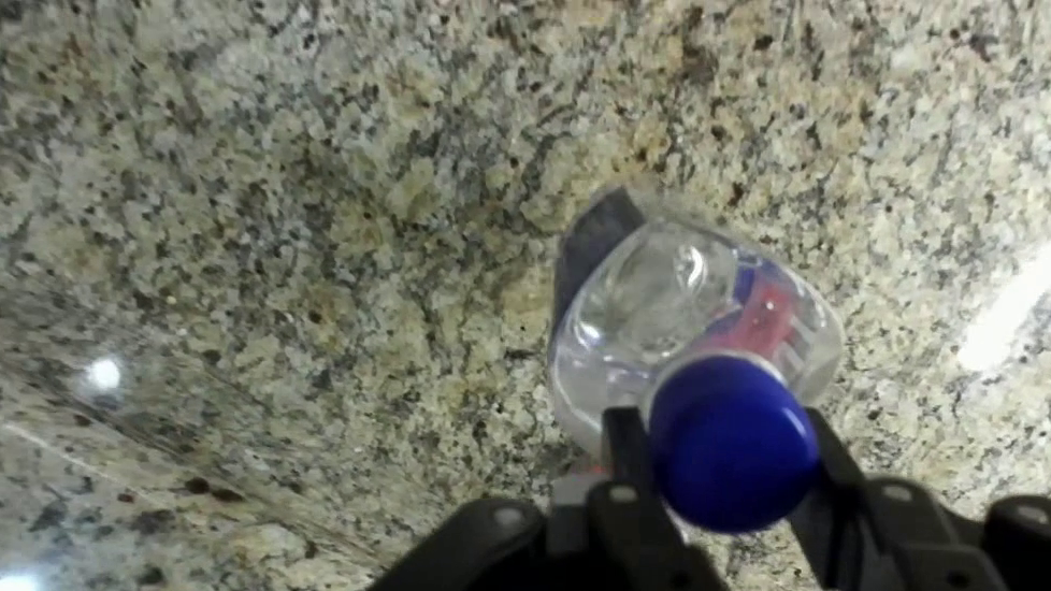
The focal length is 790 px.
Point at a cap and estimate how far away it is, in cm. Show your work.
Position in the image: (731, 436)
Endpoints: (693, 362), (765, 526)
Apparent size = sqrt((765 - 693)**2 + (526 - 362)**2) = 179 px
Actual size ~ 3.4 cm
Distance from the camera = focal length * actual size / apparent size = 790 * 3.4 / 179 = 15.0 cm
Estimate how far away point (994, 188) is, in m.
0.36
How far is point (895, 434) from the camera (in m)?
0.41
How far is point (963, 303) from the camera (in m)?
0.38
